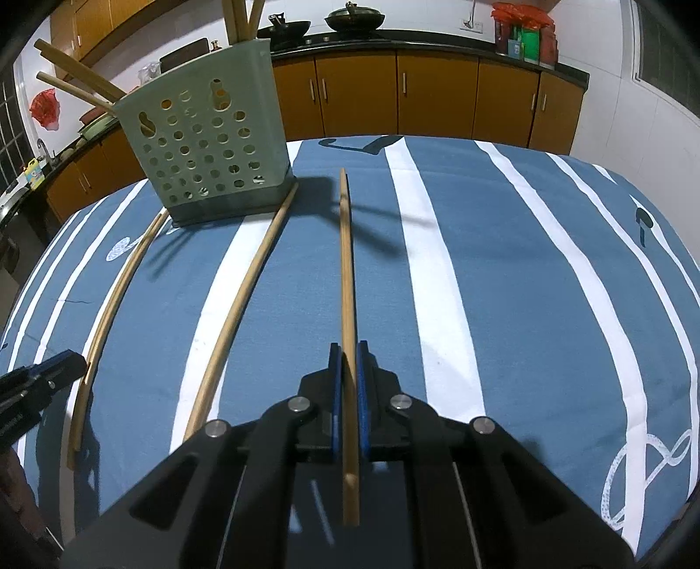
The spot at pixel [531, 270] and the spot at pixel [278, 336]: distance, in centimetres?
17.1 cm
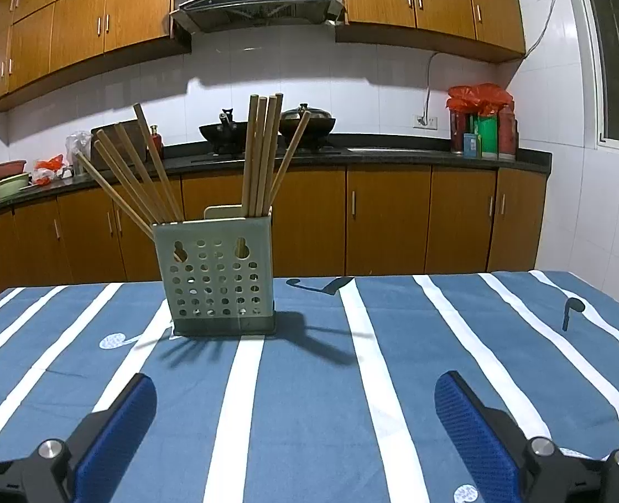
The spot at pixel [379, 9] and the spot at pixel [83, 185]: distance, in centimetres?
176.9 cm
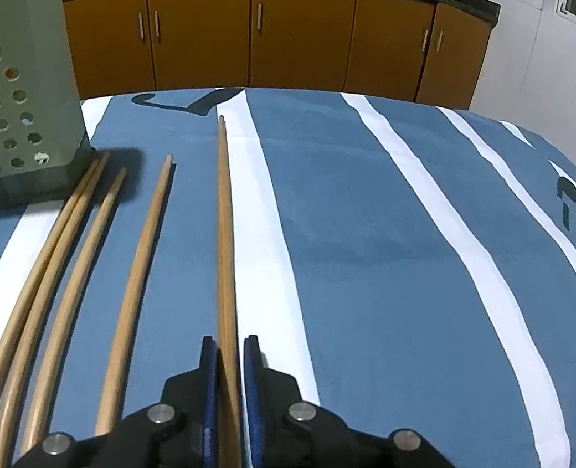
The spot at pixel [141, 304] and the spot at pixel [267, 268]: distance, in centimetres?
6.1 cm
